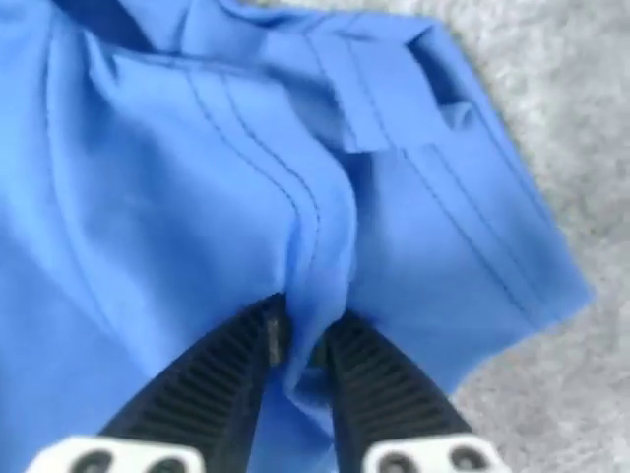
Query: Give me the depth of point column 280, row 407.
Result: 13.5 centimeters.
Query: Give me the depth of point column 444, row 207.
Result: 11.2 centimeters.
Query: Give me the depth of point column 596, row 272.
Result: 12.6 centimeters.
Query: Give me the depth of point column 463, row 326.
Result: 12.3 centimeters.
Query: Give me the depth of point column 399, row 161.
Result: 10.8 centimeters.
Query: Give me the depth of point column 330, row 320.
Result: 12.0 centimeters.
